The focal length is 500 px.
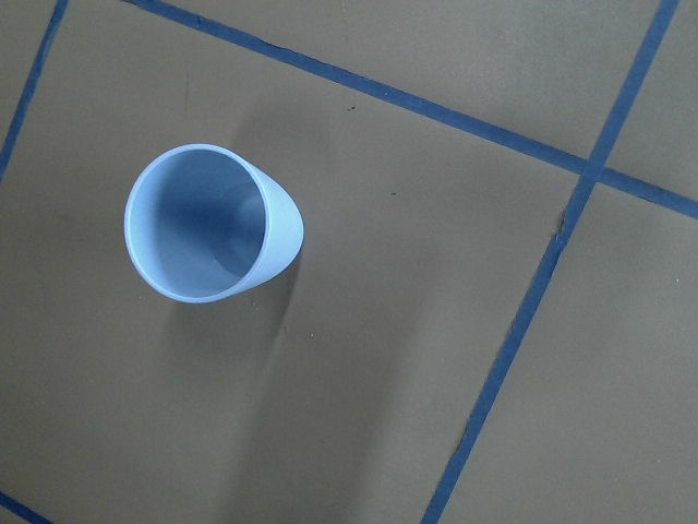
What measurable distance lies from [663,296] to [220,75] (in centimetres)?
32.5

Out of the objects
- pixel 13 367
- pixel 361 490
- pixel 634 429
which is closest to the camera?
pixel 634 429

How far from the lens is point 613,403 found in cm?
31.2

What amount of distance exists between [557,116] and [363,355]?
7.80 inches

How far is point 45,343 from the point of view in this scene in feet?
1.25

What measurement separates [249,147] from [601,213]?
0.24 m

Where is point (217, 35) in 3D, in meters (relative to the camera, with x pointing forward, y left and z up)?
(0.357, 0.094, 0.159)

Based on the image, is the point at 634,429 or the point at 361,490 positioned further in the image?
the point at 361,490

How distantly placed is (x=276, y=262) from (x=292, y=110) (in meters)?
0.12

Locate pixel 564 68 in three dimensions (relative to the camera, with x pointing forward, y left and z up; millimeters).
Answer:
(316, -134, 121)

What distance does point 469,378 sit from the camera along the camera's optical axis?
1.076ft

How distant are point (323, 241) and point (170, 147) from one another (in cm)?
13.2

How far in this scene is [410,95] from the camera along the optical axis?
33.3cm

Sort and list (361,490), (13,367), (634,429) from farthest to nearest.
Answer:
(13,367), (361,490), (634,429)

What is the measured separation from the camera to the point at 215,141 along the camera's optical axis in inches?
14.09

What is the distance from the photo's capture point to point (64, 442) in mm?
380

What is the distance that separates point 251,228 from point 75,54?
193 millimetres

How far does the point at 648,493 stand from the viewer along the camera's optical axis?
309mm

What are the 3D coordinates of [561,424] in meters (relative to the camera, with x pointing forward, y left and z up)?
(0.318, -0.133, -0.103)

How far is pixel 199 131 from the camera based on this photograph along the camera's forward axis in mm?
360

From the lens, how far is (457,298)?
32.9 centimetres

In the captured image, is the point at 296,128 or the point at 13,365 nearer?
the point at 296,128

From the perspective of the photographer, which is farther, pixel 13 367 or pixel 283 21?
pixel 13 367
